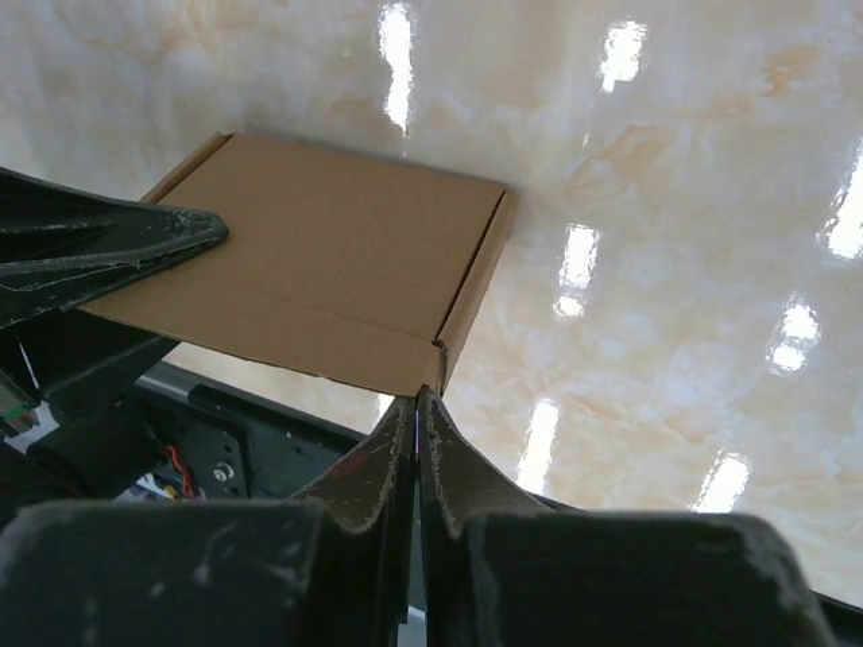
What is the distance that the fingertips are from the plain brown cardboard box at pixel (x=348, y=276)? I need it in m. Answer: Approximately 0.050 meters.
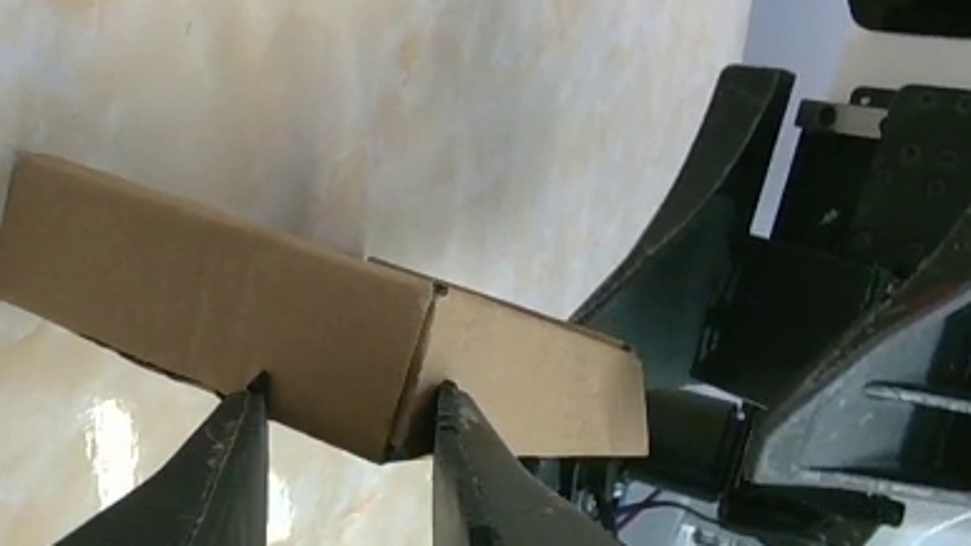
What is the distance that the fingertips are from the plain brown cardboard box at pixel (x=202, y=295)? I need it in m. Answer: Approximately 0.029 meters.
